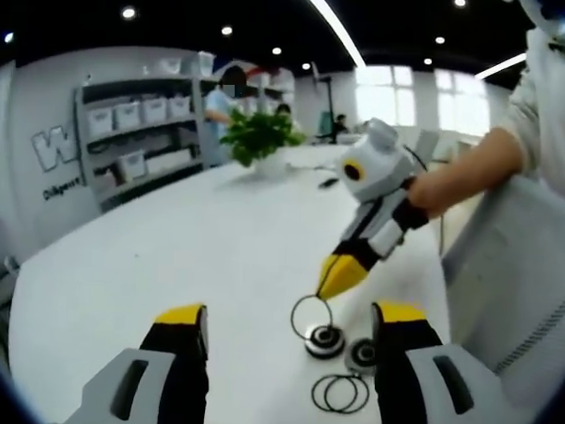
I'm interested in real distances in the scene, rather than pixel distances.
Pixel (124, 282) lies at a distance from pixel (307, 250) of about 14.3 in.
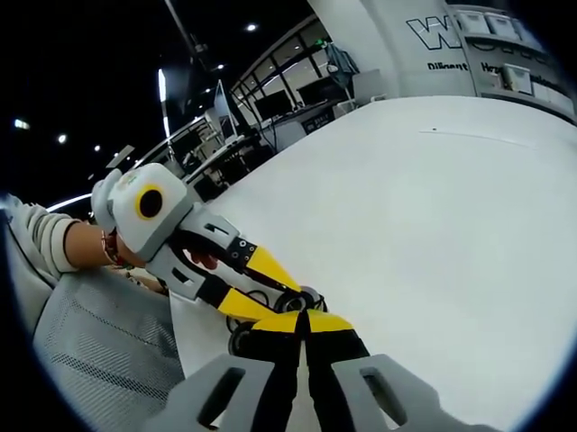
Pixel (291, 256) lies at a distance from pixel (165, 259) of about 5.2 in.
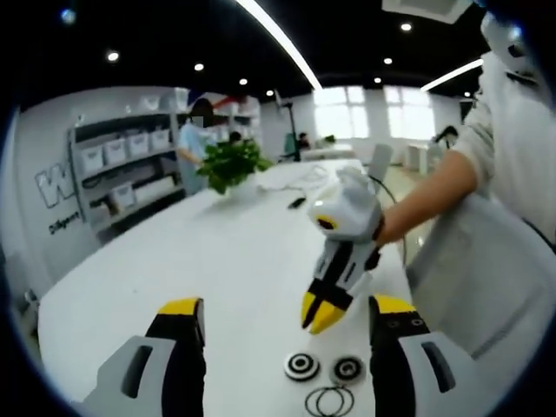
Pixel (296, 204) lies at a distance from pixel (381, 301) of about 24.3 in.
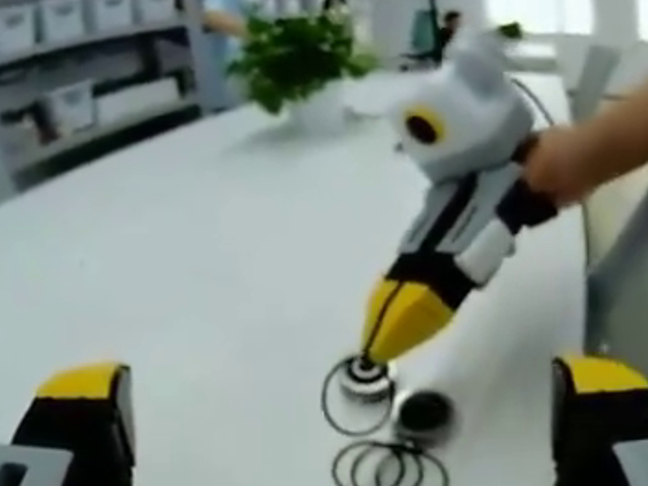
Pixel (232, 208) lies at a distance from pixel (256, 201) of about 1.5 in.
